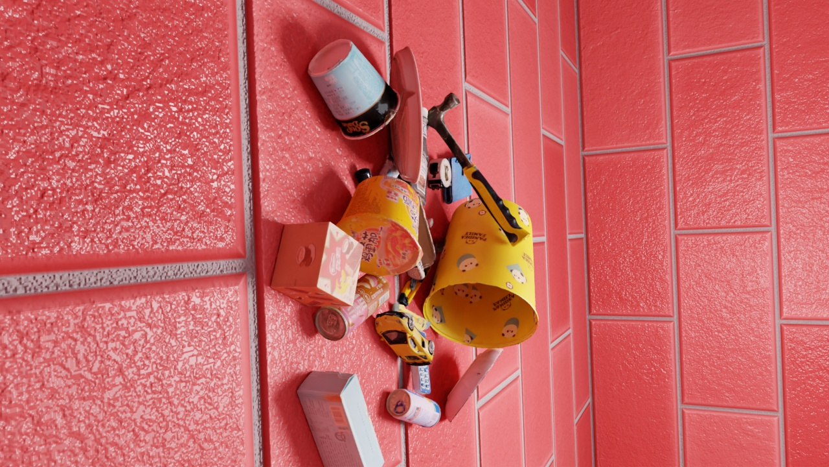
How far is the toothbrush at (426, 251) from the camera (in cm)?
118.3
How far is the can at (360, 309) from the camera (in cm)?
92.3
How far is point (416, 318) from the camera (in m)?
1.143
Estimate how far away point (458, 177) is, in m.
1.351
